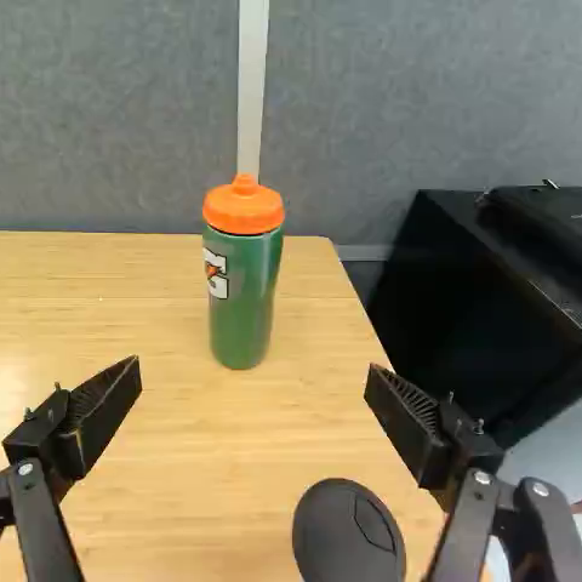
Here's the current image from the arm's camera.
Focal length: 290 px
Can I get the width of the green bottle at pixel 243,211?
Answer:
6.7 cm.
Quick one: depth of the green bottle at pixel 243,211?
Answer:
23.5 cm.
